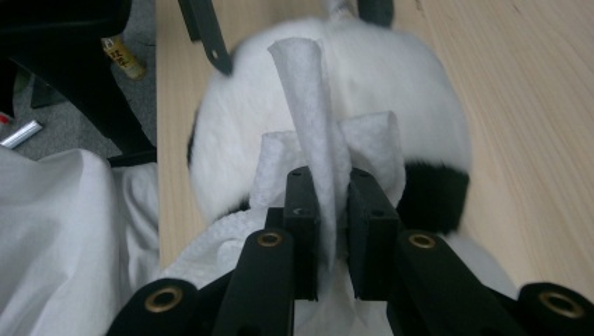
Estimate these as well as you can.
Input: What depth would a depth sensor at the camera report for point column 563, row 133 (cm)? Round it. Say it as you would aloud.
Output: twenty-three centimetres
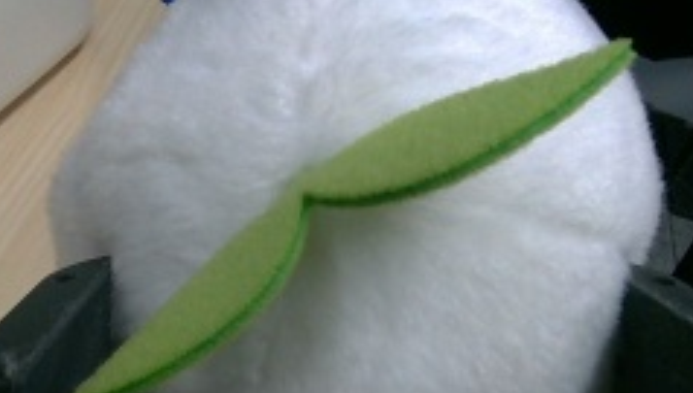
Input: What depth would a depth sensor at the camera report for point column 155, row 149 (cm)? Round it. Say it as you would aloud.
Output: nine centimetres
